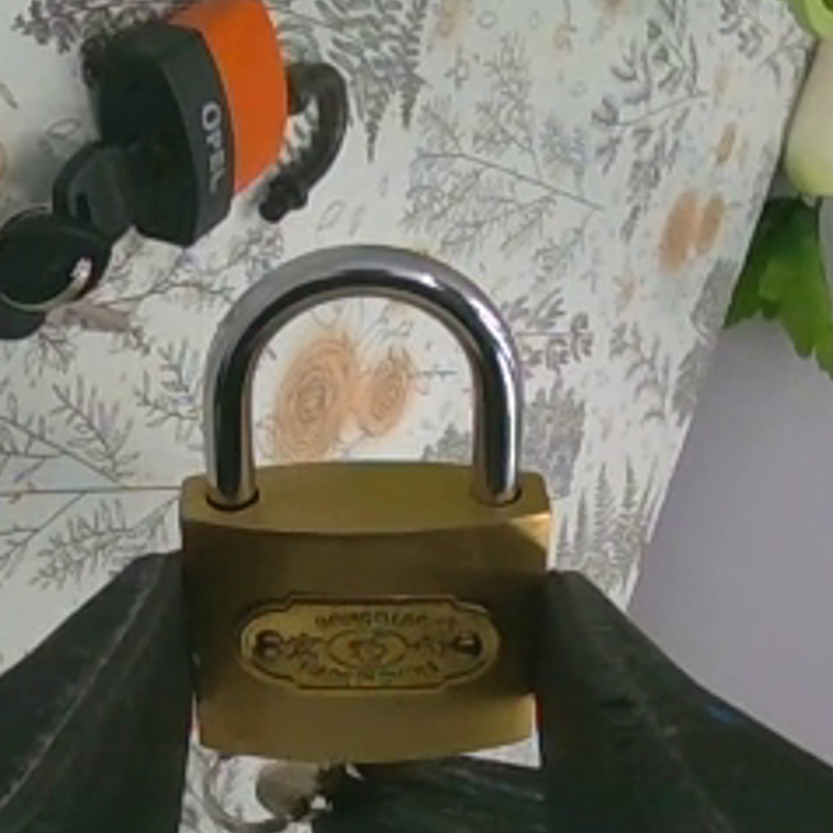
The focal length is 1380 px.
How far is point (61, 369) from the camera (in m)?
0.313
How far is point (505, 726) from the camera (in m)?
0.147
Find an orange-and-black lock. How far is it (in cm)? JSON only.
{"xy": [197, 92], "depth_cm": 28.7}
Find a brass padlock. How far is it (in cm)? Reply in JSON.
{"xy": [358, 593], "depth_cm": 13.7}
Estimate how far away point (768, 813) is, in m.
0.082
